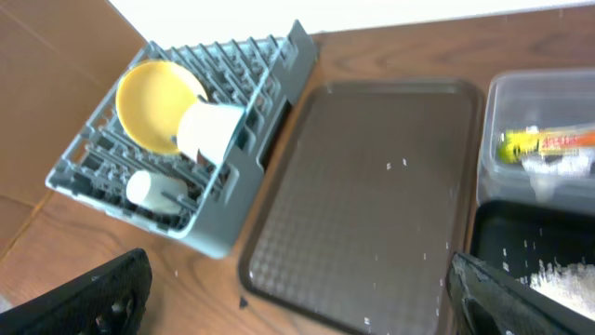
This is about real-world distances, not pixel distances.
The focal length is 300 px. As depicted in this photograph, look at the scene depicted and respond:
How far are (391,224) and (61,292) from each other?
39.6 cm

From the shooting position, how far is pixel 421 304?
13.93 inches

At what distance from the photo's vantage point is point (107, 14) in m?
0.89

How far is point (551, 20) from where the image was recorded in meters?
0.47

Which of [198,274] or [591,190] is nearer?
[591,190]

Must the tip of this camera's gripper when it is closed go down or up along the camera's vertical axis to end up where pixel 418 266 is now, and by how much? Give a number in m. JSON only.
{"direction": "down", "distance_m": 0.090}

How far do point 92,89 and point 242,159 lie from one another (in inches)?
26.77

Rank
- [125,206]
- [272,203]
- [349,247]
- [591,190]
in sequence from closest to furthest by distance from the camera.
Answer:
[591,190]
[349,247]
[272,203]
[125,206]

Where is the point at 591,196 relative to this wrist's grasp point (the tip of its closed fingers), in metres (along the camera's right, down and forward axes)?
(0.280, -0.006, 0.187)

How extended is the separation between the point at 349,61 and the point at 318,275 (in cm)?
41.4

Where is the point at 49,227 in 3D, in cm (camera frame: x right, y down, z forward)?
(-62.5, 15.6, 76.2)

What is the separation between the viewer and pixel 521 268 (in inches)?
13.09

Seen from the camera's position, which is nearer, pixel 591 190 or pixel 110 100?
pixel 591 190

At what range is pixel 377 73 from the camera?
559 millimetres

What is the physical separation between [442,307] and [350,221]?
155 mm

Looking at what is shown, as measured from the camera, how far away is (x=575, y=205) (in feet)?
1.00

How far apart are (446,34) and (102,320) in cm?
62.7

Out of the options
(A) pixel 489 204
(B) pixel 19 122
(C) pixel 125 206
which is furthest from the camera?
(B) pixel 19 122

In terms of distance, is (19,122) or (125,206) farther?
(19,122)

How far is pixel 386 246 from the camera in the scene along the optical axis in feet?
1.32

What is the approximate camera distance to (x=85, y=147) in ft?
2.40

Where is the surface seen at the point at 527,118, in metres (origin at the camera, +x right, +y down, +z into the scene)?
(0.292, -0.060, 0.375)

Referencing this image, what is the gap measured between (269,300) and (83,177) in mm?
586

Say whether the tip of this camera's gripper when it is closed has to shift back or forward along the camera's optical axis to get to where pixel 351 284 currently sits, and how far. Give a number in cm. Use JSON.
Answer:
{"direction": "forward", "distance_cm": 30.3}

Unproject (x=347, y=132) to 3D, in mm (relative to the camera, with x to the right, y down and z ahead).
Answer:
(91, -58, 522)

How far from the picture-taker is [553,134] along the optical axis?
1.102ft

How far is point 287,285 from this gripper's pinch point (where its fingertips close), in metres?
0.36
